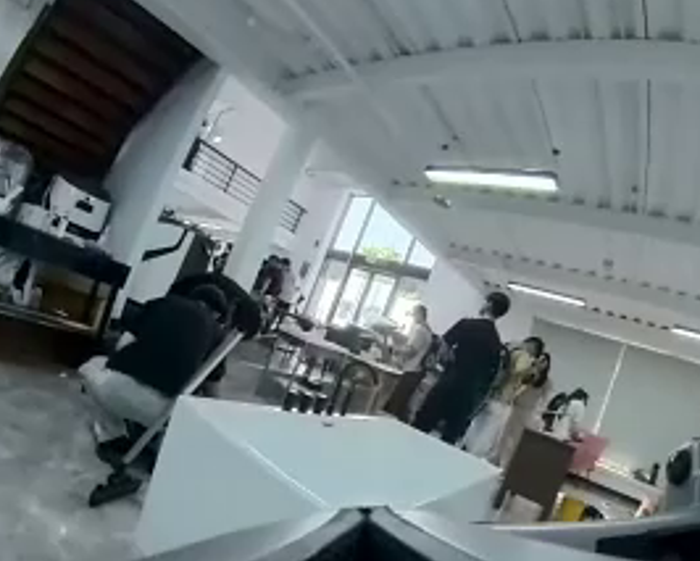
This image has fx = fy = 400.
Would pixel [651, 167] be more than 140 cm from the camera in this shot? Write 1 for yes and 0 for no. 1
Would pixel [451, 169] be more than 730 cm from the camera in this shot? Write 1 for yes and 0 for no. 0
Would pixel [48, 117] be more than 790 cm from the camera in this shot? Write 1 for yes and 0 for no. 0
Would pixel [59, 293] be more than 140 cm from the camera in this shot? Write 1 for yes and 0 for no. 1
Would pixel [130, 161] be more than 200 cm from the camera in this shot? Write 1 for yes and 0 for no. 1
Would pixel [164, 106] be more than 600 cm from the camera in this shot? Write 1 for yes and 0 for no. 0
